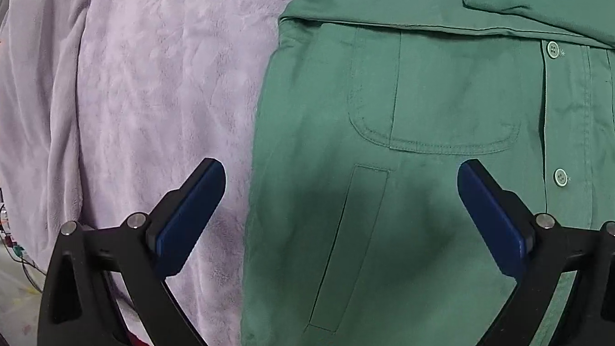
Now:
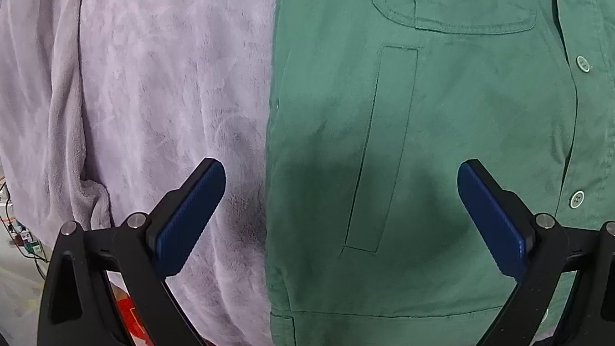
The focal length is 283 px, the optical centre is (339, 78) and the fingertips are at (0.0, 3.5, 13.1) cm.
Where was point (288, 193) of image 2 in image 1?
[262, 278]
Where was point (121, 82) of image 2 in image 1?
[116, 148]
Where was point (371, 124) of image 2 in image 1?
[337, 237]
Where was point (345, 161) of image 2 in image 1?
[312, 264]
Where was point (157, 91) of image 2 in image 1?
[148, 166]
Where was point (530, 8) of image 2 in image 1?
[514, 123]
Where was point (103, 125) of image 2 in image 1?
[99, 179]
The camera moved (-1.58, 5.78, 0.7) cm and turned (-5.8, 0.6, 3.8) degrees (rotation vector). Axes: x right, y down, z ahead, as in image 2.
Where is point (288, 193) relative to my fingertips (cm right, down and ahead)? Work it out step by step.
In image 1: (262, 278)
Lens distortion: too large to triangulate
Depth ≈ 16.5 cm
Right of the camera ≈ -3.2 cm
Down from the camera ≈ 7.3 cm
Offset = (right, down, depth) − fingertips = (-3.2, 7.3, 16.5) − (0.0, 3.5, 13.1) = (-3.2, 3.8, 3.4) cm
Is that point where the fingertips would close? no
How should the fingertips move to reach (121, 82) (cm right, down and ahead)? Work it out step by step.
In image 1: (116, 148)
Lens distortion: too large to triangulate
Depth ≈ 20.7 cm
Right of the camera ≈ -20.4 cm
Down from the camera ≈ 0.4 cm
Offset = (right, down, depth) − fingertips = (-20.4, 0.4, 20.7) − (0.0, 3.5, 13.1) = (-20.4, -3.1, 7.6) cm
Is that point where the fingertips would close? no
